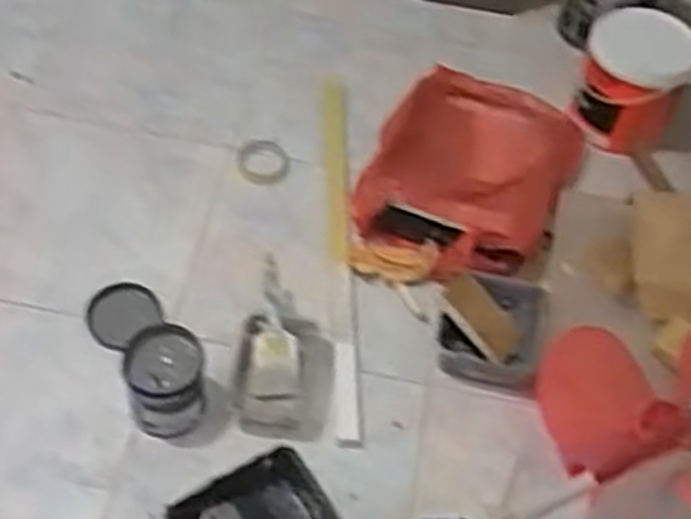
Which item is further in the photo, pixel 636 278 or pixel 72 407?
pixel 636 278

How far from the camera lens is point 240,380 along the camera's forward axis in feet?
4.604

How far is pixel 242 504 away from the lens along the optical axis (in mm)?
1251

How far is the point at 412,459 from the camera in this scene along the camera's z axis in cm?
136.1

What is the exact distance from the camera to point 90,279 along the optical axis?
1487 millimetres

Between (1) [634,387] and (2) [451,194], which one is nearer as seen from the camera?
(1) [634,387]

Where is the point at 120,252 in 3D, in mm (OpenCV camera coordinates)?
(-357, -11, 1510)

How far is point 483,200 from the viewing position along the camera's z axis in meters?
1.646

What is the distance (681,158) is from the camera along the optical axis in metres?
1.795

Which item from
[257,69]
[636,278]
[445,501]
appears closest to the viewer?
[445,501]

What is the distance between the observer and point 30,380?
1.381m

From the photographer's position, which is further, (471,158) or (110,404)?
(471,158)

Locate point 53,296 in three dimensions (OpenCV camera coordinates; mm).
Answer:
(-453, 57, 1471)

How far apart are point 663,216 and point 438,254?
0.363 metres

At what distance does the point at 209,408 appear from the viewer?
1363 mm

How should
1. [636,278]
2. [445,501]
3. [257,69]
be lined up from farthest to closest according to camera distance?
[257,69] → [636,278] → [445,501]

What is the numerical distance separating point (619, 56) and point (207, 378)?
0.960m

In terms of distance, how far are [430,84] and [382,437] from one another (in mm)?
644

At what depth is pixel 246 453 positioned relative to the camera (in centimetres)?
129.7

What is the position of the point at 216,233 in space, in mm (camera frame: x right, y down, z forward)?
(-207, -42, 1527)

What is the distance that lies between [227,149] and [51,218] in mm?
334

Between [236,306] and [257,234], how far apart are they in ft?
0.628

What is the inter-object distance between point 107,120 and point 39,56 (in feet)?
0.705
